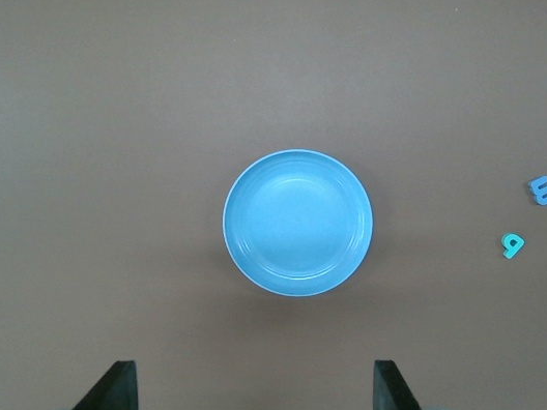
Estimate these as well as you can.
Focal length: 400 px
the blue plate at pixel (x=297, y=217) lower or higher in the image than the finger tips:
higher
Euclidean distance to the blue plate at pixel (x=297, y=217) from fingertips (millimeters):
388
